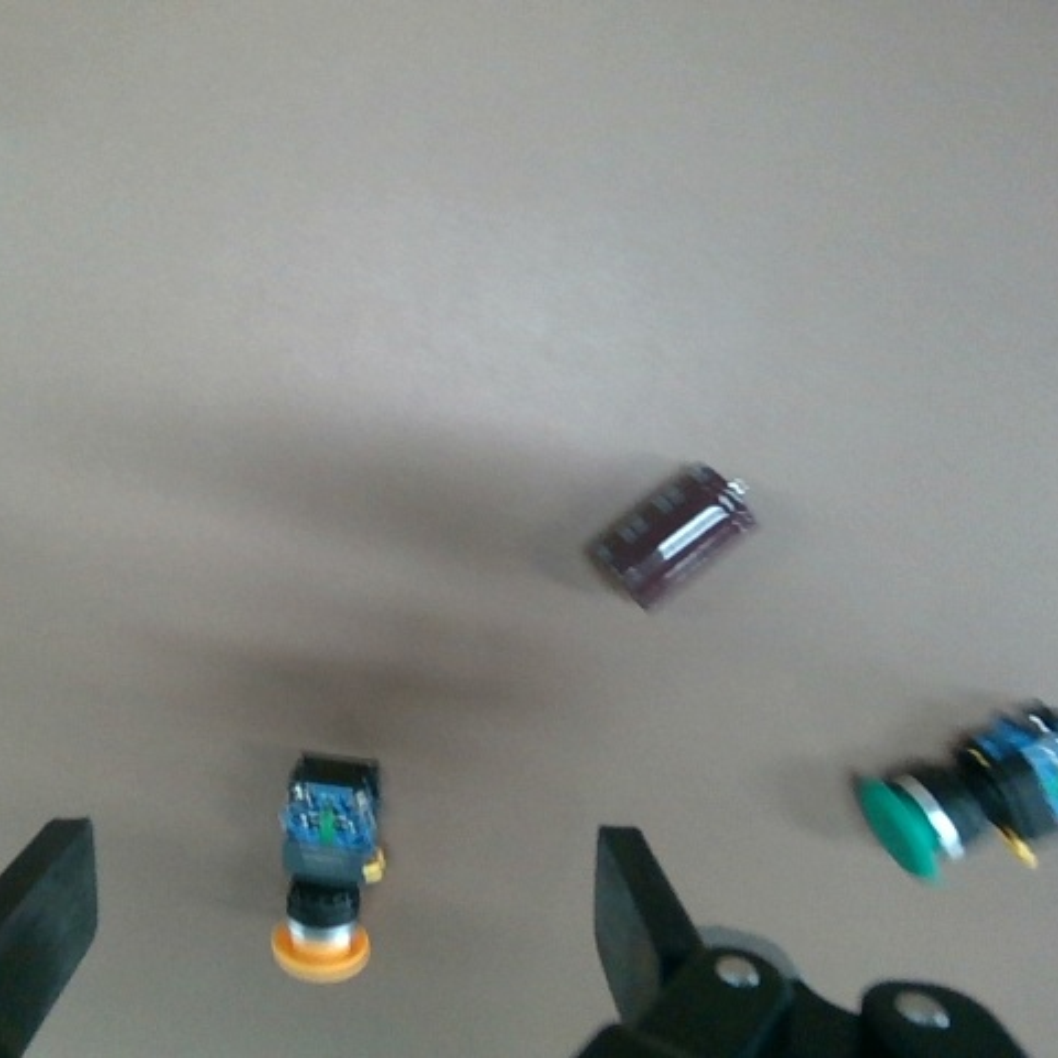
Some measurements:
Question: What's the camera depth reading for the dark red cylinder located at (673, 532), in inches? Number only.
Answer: 11.8

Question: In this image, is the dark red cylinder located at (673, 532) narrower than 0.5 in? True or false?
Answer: False

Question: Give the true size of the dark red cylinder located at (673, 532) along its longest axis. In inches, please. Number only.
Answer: 2.2

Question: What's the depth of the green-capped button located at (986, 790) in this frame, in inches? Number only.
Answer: 12.1

